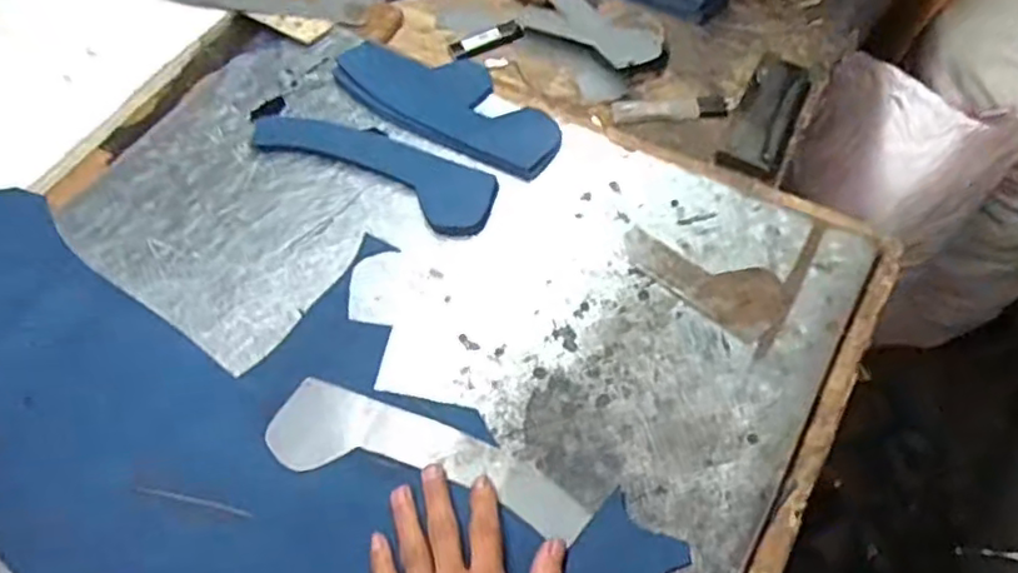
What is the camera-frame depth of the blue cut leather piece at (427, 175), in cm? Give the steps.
Edges: (253, 127), (490, 213)
Physical size across the view ≈ 22.6 cm
Apparent size = sqrt((490 - 253)^2 + (213 - 127)^2) = 252 px
Focal length ≈ 720 px
Depth = focal length * physical size / apparent size = 720 * 22.6 / 252 = 64.6 cm
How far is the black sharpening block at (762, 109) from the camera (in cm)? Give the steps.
Edges: (785, 61), (743, 172)
Physical size across the view ≈ 11.6 cm
Apparent size = sqrt((785 - 743)^2 + (172 - 61)^2) = 119 px
Depth = focal length * physical size / apparent size = 720 * 11.6 / 119 = 70.2 cm
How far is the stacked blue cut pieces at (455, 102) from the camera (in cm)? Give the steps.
Edges: (339, 54), (561, 147)
Physical size across the view ≈ 23.0 cm
Apparent size = sqrt((561 - 339)^2 + (147 - 54)^2) = 241 px
Depth = focal length * physical size / apparent size = 720 * 23.0 / 241 = 68.7 cm
